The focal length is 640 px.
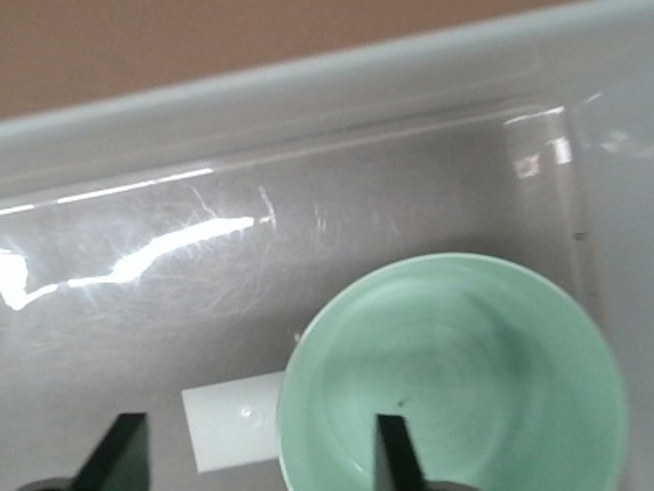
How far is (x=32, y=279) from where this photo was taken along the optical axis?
258mm

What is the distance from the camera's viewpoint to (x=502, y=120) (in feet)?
0.852

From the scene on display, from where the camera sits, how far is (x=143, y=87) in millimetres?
256

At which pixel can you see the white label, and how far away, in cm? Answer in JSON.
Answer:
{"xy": [234, 422], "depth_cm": 26.6}

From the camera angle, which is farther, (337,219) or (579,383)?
(337,219)

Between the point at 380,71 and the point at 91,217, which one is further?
the point at 91,217

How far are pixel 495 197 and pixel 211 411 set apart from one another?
14.7 cm

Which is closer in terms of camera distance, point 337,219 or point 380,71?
point 380,71

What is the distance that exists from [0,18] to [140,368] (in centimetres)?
15.5

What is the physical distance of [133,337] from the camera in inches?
10.30

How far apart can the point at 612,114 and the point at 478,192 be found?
57 millimetres

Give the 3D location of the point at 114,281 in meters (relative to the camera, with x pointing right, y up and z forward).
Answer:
(-0.088, -0.015, 0.259)

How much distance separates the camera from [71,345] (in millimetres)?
261

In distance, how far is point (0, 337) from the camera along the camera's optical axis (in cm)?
25.9

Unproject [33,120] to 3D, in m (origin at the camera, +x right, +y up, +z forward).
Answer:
(-0.075, 0.032, 0.159)

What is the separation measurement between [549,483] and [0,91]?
0.267m

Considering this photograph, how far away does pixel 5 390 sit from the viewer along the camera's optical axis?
261 millimetres

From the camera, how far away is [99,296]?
0.260 metres
